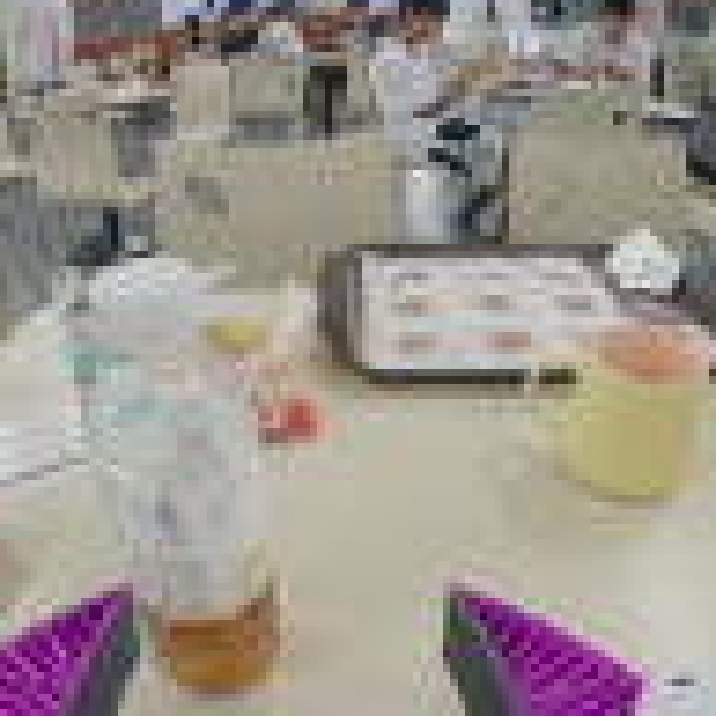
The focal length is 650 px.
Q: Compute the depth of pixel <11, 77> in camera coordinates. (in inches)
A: 247.9 inches
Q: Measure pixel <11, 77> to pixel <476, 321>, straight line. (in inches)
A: 305.7 inches
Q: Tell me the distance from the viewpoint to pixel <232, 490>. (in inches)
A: 9.2 inches
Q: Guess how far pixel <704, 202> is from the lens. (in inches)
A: 86.9 inches
